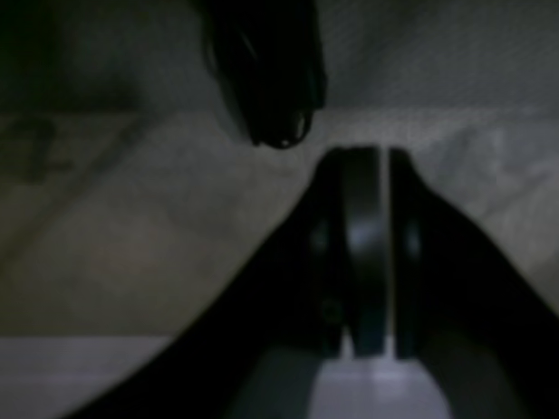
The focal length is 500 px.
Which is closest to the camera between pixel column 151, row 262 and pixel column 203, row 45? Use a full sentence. Of the two, pixel column 151, row 262 and pixel column 203, row 45, the one nearest the camera is pixel column 203, row 45.
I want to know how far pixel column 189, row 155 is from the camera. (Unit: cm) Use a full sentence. The z-distance from the camera to pixel column 189, row 155 is 73.6 centimeters.
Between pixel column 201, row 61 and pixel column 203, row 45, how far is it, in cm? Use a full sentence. Going straight from pixel column 203, row 45 to pixel column 201, row 61 covers 2.1 centimeters.
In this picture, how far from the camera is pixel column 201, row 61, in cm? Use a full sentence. Pixel column 201, row 61 lies at roughly 63.3 centimeters from the camera.
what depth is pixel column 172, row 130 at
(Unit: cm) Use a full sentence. The camera depth at pixel column 172, row 130 is 71.0 centimeters.
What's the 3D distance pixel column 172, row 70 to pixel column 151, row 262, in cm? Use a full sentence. Taking depth into account, pixel column 172, row 70 and pixel column 151, row 262 are 37.7 centimeters apart.
